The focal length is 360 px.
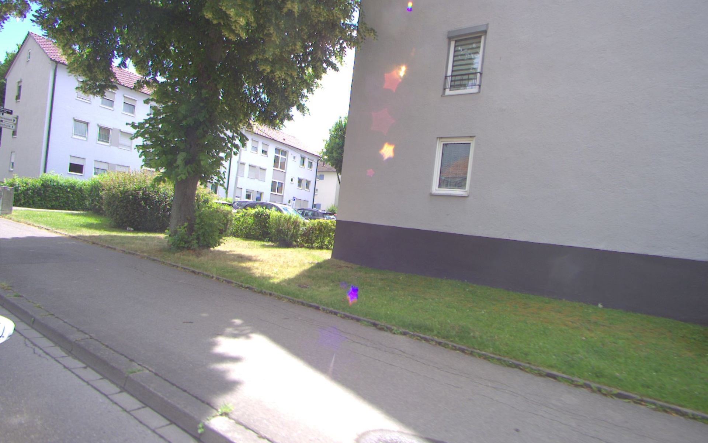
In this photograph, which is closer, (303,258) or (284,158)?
(303,258)

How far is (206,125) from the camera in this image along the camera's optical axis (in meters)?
9.28

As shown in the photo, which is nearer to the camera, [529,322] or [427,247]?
[529,322]

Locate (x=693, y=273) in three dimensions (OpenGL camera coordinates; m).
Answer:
(6.06, -0.73, -6.53)

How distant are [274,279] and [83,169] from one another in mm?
31058

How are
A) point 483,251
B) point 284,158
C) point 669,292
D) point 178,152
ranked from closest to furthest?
point 669,292 < point 483,251 < point 178,152 < point 284,158

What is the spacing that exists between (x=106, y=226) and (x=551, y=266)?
570 inches

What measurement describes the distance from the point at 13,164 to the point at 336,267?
32365mm

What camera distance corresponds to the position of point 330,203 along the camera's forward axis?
66107 mm

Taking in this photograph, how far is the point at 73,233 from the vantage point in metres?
10.7

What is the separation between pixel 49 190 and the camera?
21.1 metres

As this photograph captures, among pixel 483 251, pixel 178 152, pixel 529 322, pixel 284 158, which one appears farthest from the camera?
pixel 284 158

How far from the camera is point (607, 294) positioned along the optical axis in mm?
7190

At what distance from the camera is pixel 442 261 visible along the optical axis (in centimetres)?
905

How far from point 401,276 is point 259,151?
34562 millimetres

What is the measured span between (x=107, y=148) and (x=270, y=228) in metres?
20.6

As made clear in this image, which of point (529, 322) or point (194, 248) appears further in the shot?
point (194, 248)

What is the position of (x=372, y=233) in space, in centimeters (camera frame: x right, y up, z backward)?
(47, -4, -1019)

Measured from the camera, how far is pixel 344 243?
35.0 feet

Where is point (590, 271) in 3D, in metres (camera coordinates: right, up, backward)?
(4.77, -0.77, -7.38)

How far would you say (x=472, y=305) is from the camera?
641 cm

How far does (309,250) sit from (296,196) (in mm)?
33268

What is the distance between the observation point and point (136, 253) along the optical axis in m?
8.51
